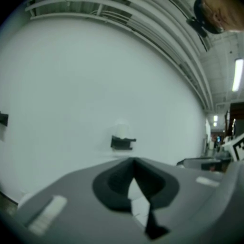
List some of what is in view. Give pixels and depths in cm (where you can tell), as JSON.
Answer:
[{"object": "holder", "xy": [121, 141]}, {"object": "pale toilet paper roll", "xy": [121, 129], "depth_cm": 49.1}]

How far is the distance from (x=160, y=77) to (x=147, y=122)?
0.682 metres

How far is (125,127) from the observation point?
50.5 cm

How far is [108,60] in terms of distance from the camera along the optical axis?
1.780 ft

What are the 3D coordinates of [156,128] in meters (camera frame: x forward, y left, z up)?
(0.733, -0.386, -0.067)

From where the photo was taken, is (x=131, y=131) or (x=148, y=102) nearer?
(x=131, y=131)

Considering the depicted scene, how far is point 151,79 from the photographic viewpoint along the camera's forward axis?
2.417ft

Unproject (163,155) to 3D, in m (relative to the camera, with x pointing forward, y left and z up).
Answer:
(0.771, -0.513, -0.428)

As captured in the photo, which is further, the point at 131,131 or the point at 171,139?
the point at 171,139

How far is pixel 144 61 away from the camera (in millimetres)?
708

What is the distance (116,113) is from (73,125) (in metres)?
0.323

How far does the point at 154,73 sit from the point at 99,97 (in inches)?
30.45

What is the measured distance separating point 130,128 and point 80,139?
39.4cm

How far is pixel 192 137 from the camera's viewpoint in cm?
125.5

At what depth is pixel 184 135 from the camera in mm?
1034

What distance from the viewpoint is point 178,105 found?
96.2 centimetres

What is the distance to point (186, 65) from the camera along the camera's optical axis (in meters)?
0.883

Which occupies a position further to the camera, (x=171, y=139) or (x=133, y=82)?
(x=171, y=139)
